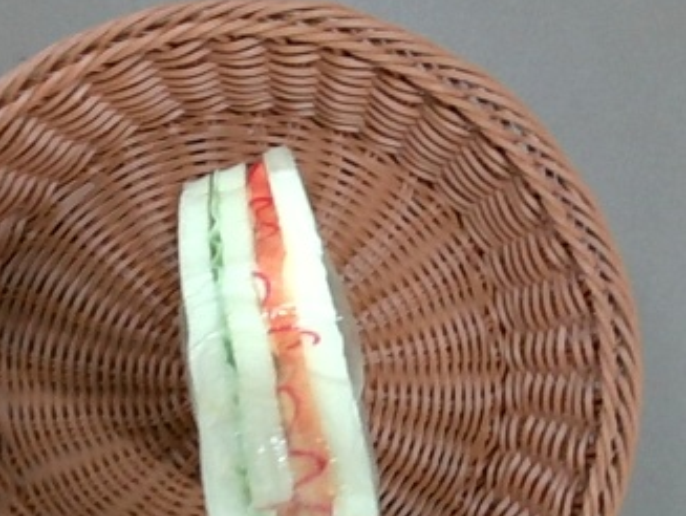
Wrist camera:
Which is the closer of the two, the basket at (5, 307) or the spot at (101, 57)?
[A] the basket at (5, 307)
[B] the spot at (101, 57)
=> B
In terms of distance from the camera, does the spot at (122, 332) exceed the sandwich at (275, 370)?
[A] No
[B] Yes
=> B
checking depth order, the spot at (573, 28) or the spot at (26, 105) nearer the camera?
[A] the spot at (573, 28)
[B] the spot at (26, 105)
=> B
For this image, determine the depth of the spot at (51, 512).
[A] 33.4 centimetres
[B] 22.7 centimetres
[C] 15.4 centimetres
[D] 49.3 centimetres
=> A
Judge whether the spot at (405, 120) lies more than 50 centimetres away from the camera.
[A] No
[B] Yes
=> A
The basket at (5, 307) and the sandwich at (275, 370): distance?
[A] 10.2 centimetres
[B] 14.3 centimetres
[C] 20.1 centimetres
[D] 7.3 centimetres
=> B
